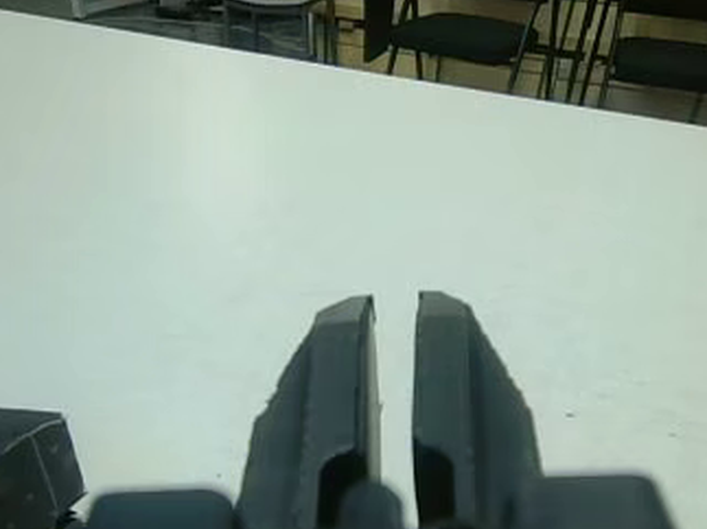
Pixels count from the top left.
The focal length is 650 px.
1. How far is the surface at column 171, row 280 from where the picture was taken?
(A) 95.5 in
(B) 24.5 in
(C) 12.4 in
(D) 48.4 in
C
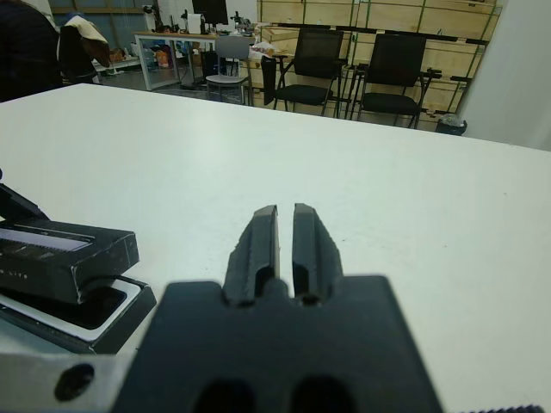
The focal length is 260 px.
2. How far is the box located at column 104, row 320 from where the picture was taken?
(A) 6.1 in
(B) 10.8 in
A
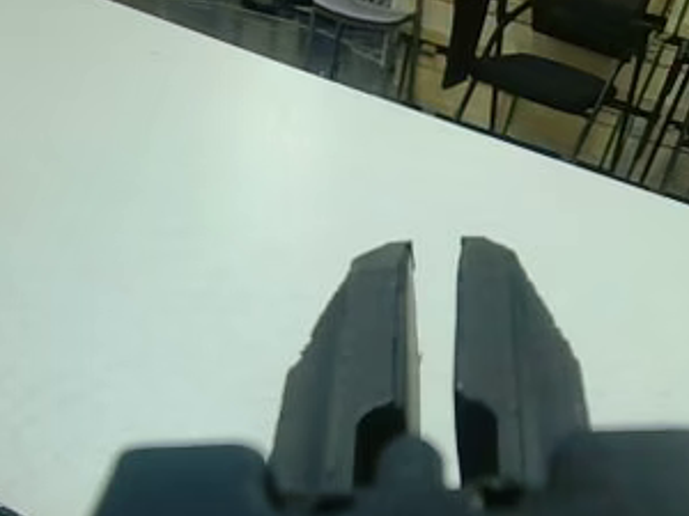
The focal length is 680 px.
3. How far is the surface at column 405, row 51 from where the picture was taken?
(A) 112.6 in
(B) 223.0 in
A
